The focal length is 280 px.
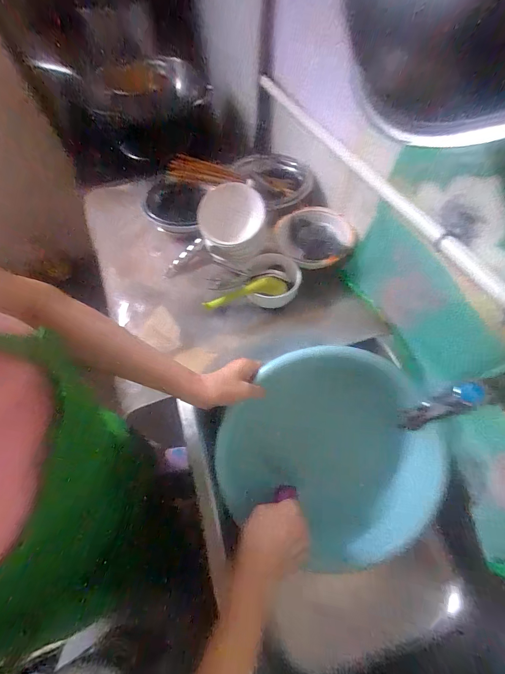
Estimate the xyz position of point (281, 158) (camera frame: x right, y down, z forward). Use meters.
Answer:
(0.067, -0.404, 0.641)

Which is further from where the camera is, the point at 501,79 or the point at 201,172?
the point at 201,172

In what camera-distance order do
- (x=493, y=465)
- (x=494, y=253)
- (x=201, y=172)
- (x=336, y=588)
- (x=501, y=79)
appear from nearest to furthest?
(x=501, y=79)
(x=494, y=253)
(x=493, y=465)
(x=336, y=588)
(x=201, y=172)

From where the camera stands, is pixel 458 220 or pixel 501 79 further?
pixel 458 220

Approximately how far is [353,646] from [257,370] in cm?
44.1

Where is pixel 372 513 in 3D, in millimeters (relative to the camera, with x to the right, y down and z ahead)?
(191, 282, 452)

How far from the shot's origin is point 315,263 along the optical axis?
1.809 feet

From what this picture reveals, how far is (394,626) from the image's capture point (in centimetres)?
43.0

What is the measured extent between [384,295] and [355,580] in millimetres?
496

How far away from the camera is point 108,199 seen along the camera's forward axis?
64.6 cm

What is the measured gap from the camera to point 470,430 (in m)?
0.396

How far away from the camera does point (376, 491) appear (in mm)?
459

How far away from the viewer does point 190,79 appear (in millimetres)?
671

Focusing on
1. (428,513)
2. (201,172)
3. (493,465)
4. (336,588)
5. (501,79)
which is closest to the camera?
(501,79)

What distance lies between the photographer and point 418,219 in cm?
39.2

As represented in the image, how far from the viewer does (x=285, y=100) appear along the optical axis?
22.97 inches

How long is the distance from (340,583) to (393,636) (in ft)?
0.305

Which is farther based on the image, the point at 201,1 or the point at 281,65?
the point at 281,65

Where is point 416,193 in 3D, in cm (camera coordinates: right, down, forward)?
(22.4, -19.6, 38.6)

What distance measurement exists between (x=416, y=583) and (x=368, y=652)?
12.3 centimetres

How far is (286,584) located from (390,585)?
174 millimetres

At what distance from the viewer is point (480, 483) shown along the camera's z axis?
38.7cm

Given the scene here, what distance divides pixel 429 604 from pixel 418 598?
0.015 m
